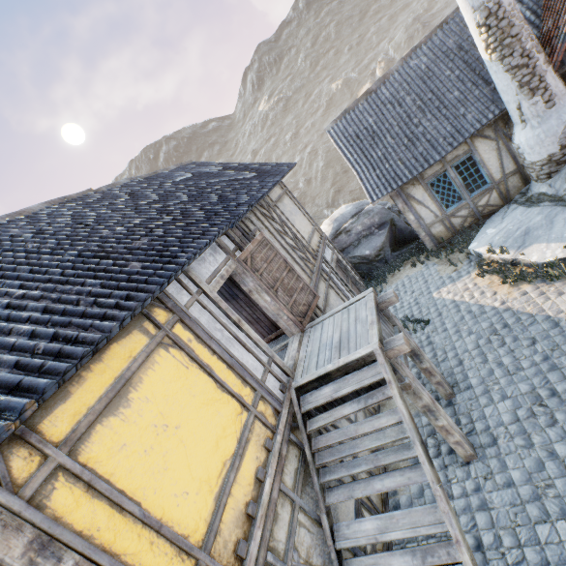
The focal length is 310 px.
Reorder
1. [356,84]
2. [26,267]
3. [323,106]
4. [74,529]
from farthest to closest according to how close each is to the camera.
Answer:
[323,106] → [356,84] → [26,267] → [74,529]

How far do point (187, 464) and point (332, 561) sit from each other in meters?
2.54

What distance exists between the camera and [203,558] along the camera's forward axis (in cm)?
315

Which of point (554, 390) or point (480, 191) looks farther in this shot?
point (480, 191)

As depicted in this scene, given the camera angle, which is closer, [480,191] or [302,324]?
[302,324]

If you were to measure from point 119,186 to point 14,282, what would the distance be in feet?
20.1

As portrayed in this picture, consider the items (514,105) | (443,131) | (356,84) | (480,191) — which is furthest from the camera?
(356,84)

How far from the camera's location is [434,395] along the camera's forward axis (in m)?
7.10

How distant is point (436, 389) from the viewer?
6.72 metres

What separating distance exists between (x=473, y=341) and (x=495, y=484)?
128 inches

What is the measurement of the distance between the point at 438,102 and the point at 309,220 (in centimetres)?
568

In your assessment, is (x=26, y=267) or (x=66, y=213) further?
(x=66, y=213)

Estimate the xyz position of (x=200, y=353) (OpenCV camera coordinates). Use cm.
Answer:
(-119, 102, 453)

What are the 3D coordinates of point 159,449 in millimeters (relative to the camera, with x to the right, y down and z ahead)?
(-1346, 1806, 3402)

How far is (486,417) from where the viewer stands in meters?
5.97

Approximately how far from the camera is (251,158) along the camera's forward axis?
7341 centimetres

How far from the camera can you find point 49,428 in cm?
279

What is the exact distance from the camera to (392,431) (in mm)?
4297

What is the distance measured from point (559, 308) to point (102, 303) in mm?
8517

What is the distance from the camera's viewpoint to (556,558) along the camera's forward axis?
13.3ft

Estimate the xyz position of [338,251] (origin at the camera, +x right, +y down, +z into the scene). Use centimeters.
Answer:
(228, -133, 1272)

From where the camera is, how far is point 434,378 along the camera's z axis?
6593 mm

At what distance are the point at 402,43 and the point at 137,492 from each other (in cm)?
6898
